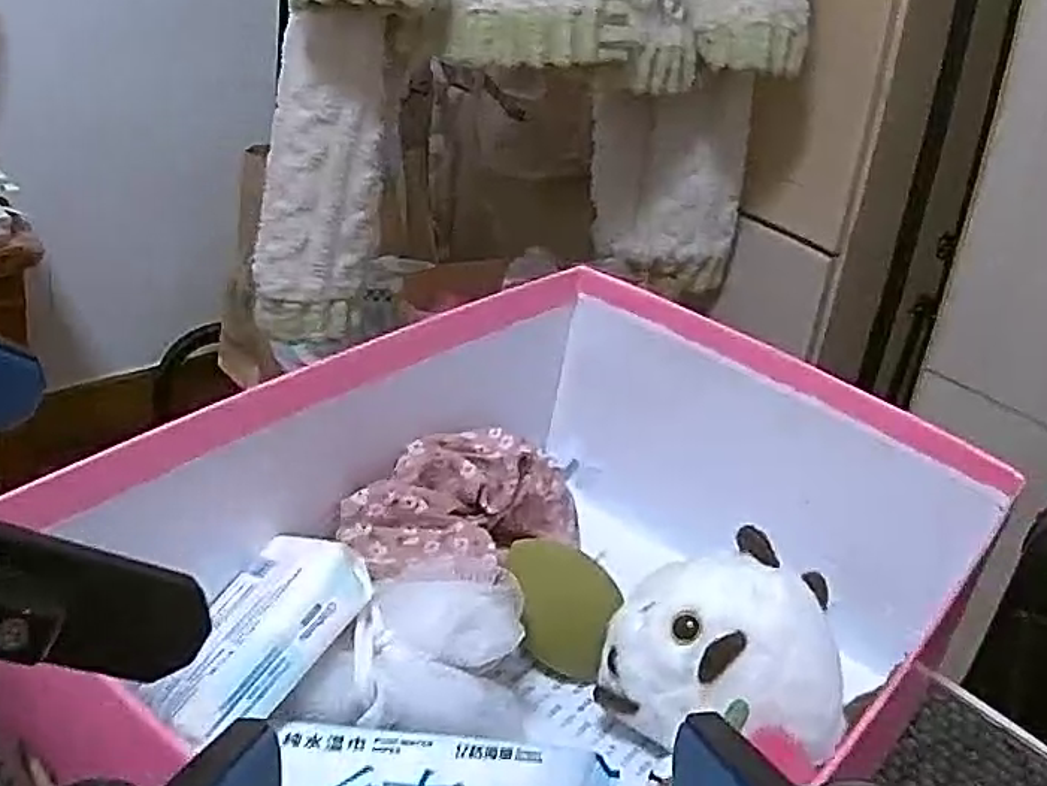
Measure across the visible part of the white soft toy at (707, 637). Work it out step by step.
Physical size ≈ 7.7 cm
Edges: (608, 630), (836, 648)
Apparent size = √((836 - 608)² + (648 - 630)²) = 229 px
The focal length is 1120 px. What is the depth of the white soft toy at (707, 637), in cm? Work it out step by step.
Depth = focal length × physical size / apparent size = 1120 × 7.7 / 229 = 37.7 cm
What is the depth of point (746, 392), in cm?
42.8
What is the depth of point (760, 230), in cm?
128.9
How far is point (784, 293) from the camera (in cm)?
129.6
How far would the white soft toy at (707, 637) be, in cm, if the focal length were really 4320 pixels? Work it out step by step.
Depth = focal length × physical size / apparent size = 4320 × 7.7 / 229 = 145.3 cm
